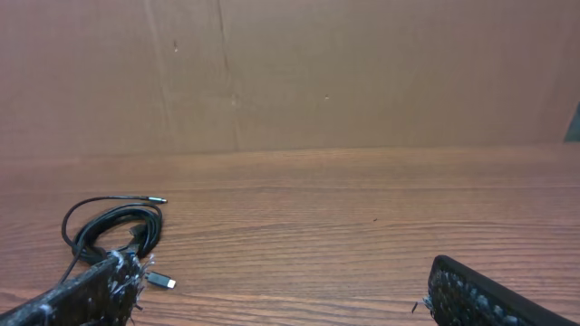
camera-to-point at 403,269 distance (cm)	33
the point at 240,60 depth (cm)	58
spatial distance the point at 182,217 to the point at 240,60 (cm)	32
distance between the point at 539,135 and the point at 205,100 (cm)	69
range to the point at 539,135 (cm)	60
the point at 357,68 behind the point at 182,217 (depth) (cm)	13
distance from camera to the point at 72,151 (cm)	70
